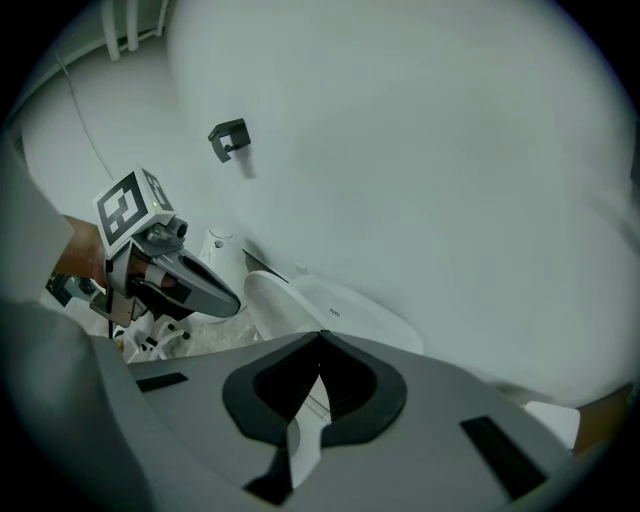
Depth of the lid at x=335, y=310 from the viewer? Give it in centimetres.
About 29.9 centimetres from the camera.
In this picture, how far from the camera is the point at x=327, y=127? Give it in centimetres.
27.0 centimetres or so.
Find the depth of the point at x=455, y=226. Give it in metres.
The camera is 0.227 metres from the point at x=455, y=226.
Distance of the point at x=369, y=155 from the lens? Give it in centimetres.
26.1 centimetres, roughly.
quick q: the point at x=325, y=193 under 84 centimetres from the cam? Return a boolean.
true
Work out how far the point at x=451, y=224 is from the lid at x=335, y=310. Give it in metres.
Around 0.286 metres, point to point.
